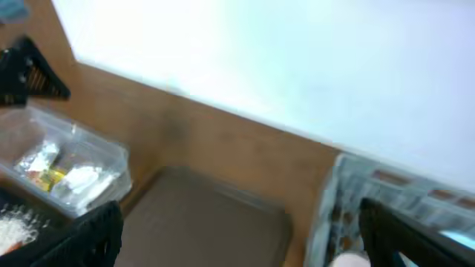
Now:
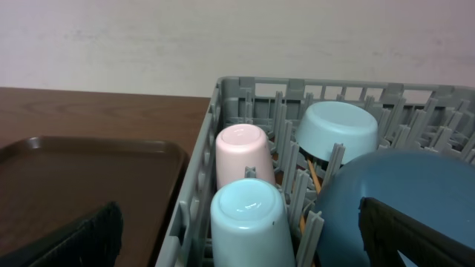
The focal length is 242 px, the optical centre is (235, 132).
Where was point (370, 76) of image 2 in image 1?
out of view
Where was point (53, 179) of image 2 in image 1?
[188, 215]
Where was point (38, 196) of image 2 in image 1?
[179, 230]
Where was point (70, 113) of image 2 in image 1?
[196, 135]
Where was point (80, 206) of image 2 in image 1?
[207, 253]
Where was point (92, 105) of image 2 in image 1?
[213, 127]
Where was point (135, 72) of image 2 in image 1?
[253, 102]
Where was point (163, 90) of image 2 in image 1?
[274, 123]
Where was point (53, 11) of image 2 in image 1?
[198, 40]
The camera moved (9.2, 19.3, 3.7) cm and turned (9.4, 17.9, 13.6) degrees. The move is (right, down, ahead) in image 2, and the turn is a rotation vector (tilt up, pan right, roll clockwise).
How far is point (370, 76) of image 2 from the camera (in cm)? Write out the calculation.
Same point in image 1: out of view, so can't triangulate
Depth ≈ 55.4 cm
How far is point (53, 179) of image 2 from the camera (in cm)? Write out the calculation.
Same point in image 1: (188, 215)
Lens distortion: small
Without the rotation = (188, 215) rotated by (-9.4, -17.9, -13.6) degrees = (126, 296)
Parallax in y = 296 - 179 = 117 px
Pixels from centre = 296 - 132 = 164 px
Depth = (focal length * move down - pixels from centre * move ahead) / parallax = (242 * 19.3 - 164 * 3.7) / 117 = (4670.6 - 606.8) / 117 = 4063.8 / 117 = 34.7 cm
